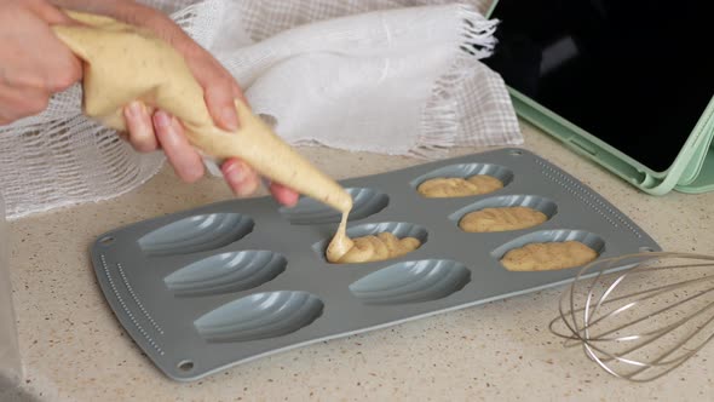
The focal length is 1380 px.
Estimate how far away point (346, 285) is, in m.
0.71
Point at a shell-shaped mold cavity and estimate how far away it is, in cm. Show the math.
Pixel: (260, 316)
Edge pixels: (196, 328), (323, 304)
Span in pixels = √((323 − 196)² + (328 − 304)²) = 129 px
True span ≈ 6.7 cm
Depth = focal length × true span ÷ span in pixels = 1380 × 6.7 ÷ 129 = 71.7 cm
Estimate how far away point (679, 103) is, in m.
0.82
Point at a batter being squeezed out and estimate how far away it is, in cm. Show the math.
Pixel: (367, 246)
Edge pixels: (327, 247), (420, 246)
Span in pixels = √((420 − 327)² + (247 − 246)²) = 93 px
True span ≈ 5.1 cm
Depth = focal length × true span ÷ span in pixels = 1380 × 5.1 ÷ 93 = 75.7 cm
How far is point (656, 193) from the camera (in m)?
0.84
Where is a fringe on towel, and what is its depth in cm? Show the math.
Pixel: (451, 82)
Edge pixels: (424, 158), (482, 16)
Span in pixels = √((482 − 424)² + (158 − 16)²) = 153 px
True span ≈ 10.3 cm
Depth = focal length × true span ÷ span in pixels = 1380 × 10.3 ÷ 153 = 92.9 cm
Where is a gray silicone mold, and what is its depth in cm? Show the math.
Pixel: (310, 299)
Edge pixels: (111, 304), (620, 212)
Span in pixels = √((620 − 111)² + (304 − 212)²) = 517 px
True span ≈ 27.8 cm
Depth = focal length × true span ÷ span in pixels = 1380 × 27.8 ÷ 517 = 74.2 cm
